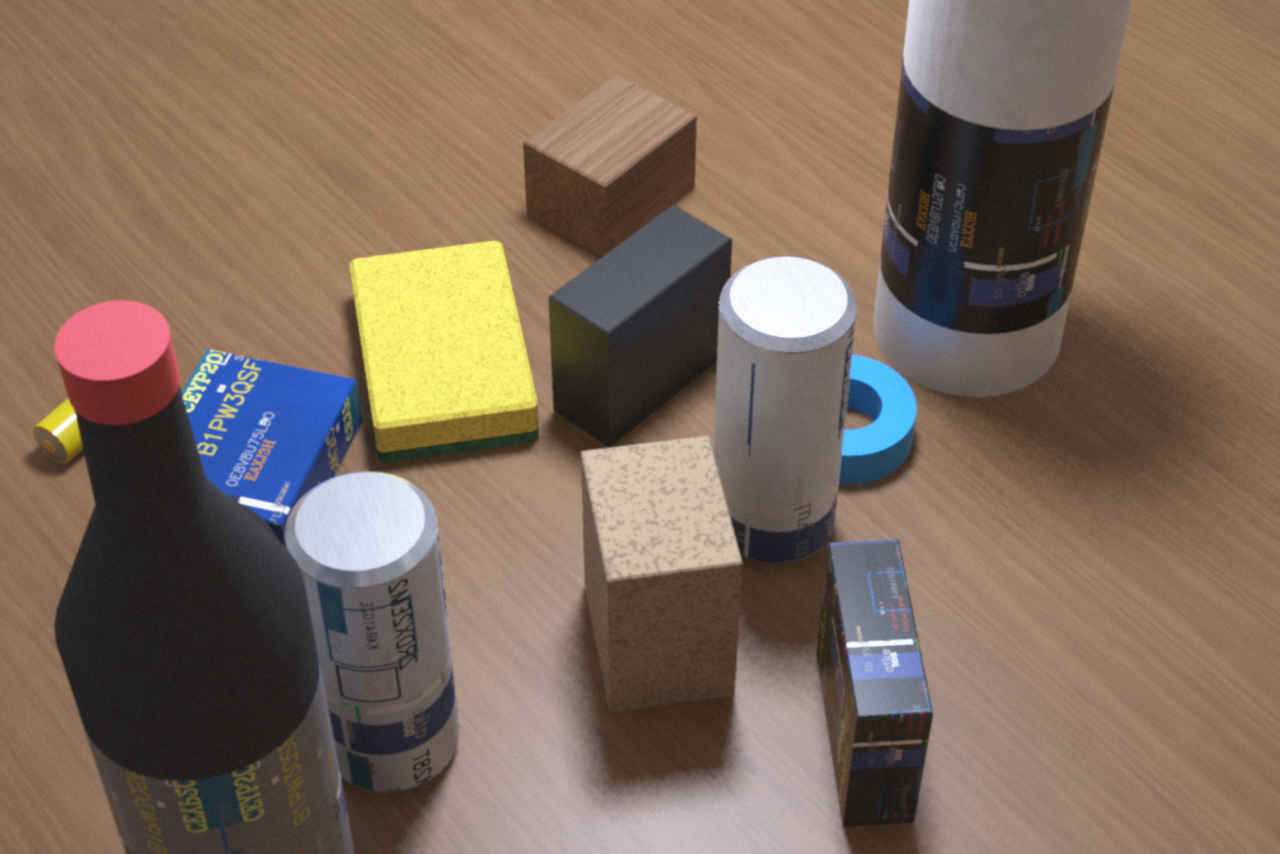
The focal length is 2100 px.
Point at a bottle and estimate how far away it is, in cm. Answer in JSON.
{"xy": [185, 624], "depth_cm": 60.4}
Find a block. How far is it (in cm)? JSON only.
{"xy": [610, 164], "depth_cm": 99.8}
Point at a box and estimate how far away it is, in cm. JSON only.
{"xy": [638, 324], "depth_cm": 90.1}
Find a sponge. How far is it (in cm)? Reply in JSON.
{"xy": [443, 352], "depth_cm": 94.3}
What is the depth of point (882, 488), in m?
0.922
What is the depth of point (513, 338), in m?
0.949
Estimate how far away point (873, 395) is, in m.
0.940
